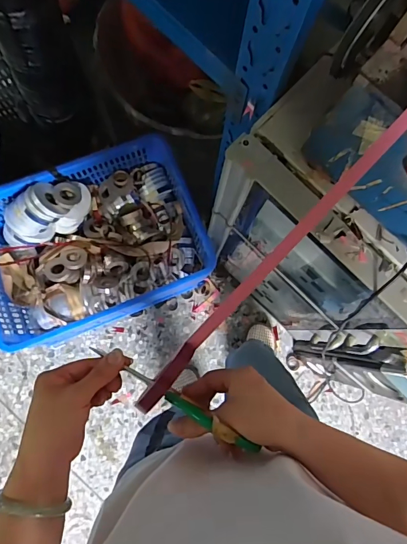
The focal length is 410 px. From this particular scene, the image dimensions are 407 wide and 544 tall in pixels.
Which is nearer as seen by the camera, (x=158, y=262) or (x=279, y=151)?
(x=279, y=151)

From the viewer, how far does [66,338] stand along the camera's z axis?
132.4cm

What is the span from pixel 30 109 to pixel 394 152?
101.0 cm

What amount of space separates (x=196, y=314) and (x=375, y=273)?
838 mm

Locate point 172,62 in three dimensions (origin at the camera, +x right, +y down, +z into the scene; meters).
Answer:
(-0.100, -0.676, 1.351)

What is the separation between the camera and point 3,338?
103.1 centimetres

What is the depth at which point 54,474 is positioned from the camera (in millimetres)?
375

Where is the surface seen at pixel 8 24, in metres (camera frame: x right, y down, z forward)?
(-0.395, -0.501, 0.864)

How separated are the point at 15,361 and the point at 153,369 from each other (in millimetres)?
440

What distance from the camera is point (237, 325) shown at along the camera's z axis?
1376mm

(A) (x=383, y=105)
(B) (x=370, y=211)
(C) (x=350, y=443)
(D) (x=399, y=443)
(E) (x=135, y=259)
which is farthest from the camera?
(D) (x=399, y=443)

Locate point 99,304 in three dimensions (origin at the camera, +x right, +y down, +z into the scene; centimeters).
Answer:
(-30.4, 9.6, 119.8)

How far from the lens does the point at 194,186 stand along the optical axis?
4.510 ft

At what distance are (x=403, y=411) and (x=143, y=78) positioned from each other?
4.733 ft

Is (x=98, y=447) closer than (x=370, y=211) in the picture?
No

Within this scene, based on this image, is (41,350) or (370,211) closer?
(370,211)

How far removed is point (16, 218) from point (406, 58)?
0.979 m

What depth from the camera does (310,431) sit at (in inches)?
14.74

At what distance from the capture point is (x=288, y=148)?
0.605m

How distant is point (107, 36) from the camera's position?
52.80 inches

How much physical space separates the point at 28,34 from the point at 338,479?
1.008 metres

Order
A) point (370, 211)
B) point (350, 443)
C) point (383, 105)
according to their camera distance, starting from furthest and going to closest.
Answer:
point (370, 211)
point (383, 105)
point (350, 443)

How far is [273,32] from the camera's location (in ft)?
1.617
